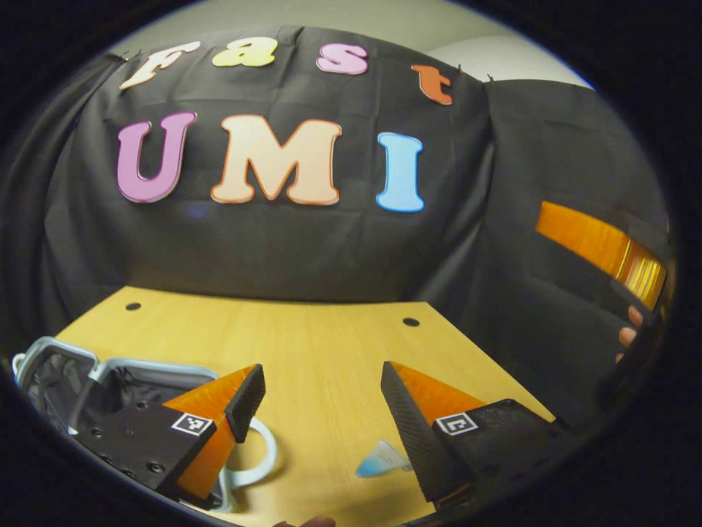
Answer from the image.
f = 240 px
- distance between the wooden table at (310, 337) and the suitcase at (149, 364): 35 cm
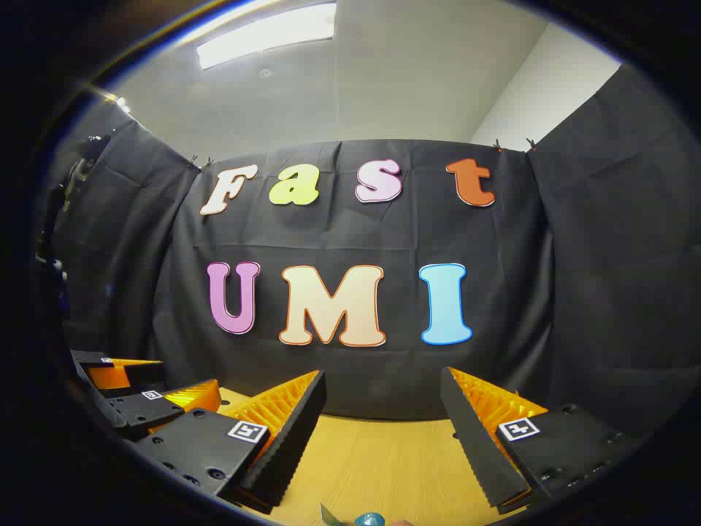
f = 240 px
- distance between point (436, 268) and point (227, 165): 127 cm
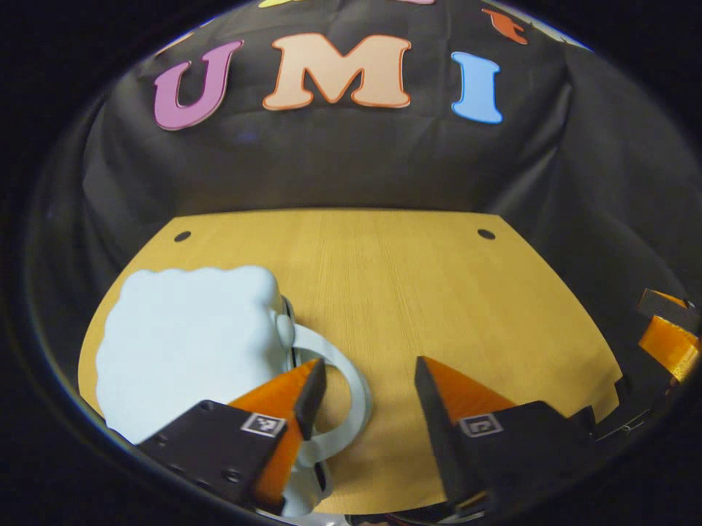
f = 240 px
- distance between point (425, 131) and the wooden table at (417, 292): 45 cm
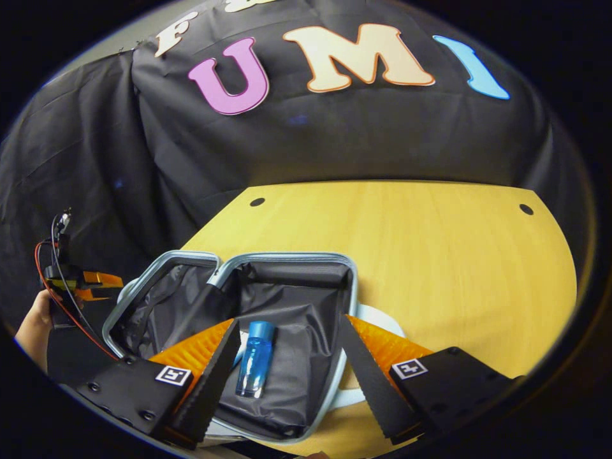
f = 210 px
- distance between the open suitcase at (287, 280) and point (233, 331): 21 cm
